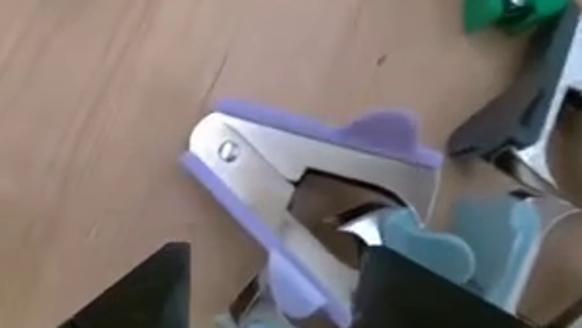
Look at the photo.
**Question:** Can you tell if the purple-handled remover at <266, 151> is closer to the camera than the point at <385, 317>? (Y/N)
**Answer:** N

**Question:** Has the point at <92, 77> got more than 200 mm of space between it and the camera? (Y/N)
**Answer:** N

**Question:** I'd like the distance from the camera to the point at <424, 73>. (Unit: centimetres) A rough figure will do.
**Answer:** 17 cm

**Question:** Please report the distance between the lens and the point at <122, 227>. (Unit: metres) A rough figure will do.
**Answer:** 0.15 m

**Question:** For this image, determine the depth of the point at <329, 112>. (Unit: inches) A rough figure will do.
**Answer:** 6 in

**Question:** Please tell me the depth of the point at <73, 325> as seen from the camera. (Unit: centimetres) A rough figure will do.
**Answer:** 7 cm

